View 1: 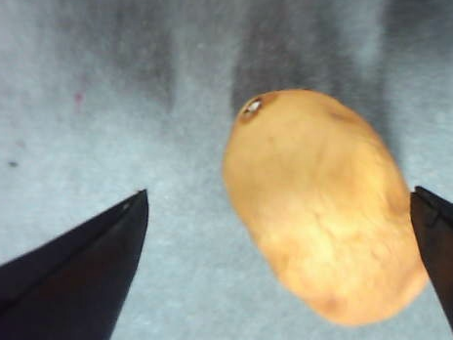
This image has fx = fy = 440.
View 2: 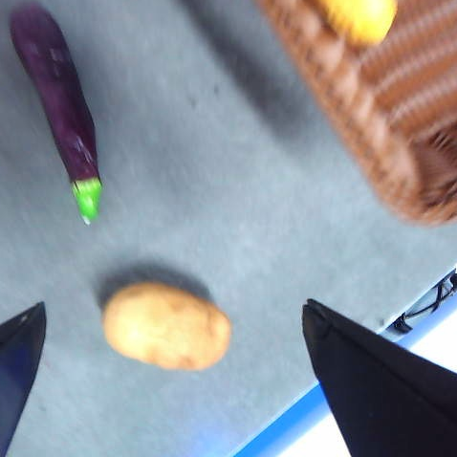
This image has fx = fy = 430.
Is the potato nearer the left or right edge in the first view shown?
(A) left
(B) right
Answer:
(B) right
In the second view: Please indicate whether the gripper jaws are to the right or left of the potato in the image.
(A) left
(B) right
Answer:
(B) right
